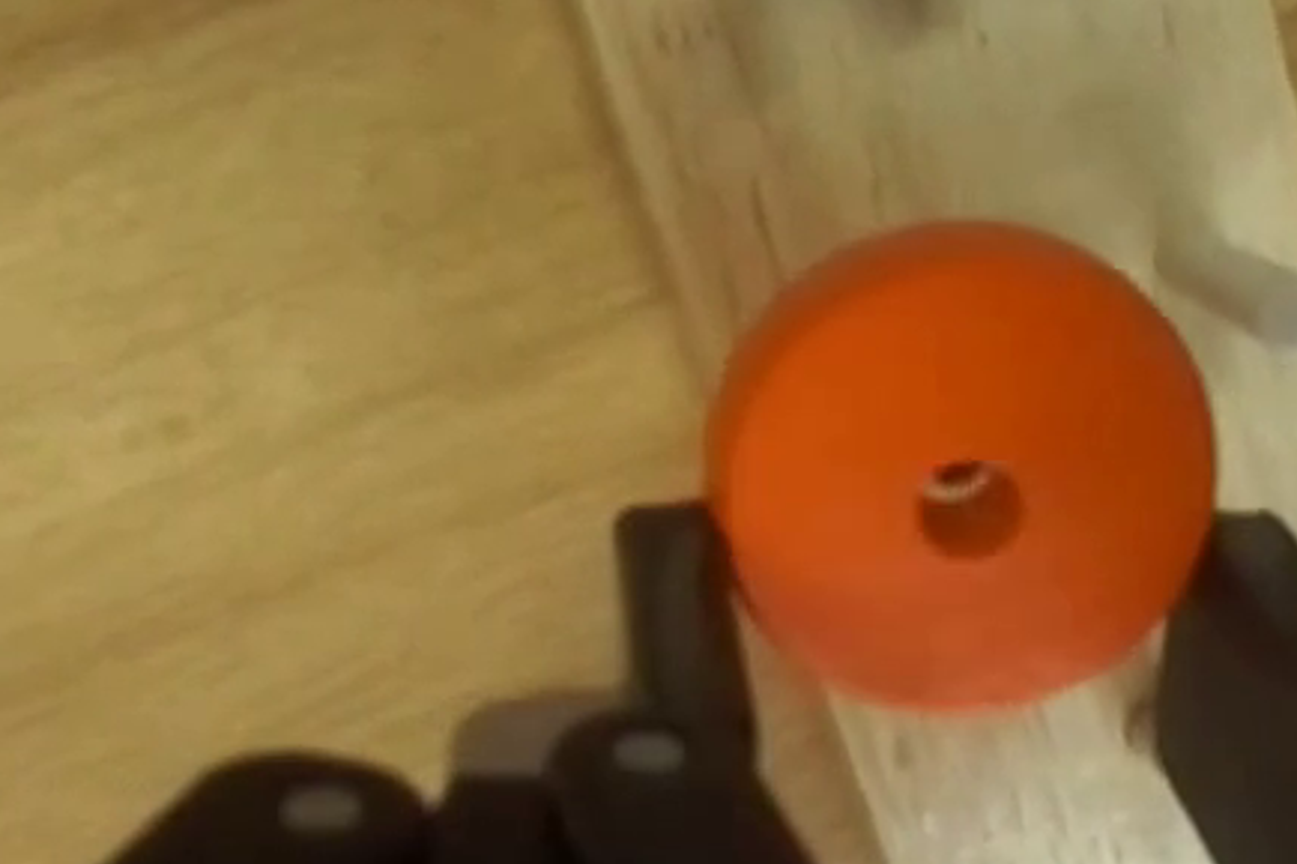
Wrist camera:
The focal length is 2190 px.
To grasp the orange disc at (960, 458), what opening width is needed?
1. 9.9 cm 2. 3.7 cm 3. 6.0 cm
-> 2
